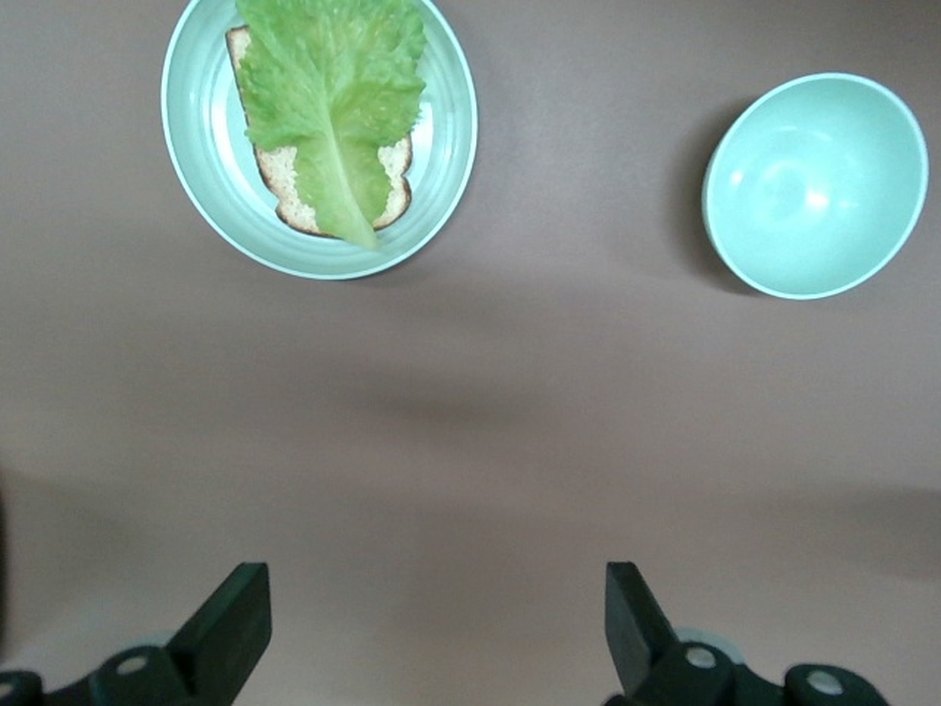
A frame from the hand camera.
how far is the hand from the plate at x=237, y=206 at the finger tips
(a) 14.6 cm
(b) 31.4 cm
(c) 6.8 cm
b
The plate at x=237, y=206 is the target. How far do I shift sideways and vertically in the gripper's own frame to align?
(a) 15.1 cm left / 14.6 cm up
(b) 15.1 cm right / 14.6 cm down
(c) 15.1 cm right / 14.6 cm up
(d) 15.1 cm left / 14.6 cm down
a
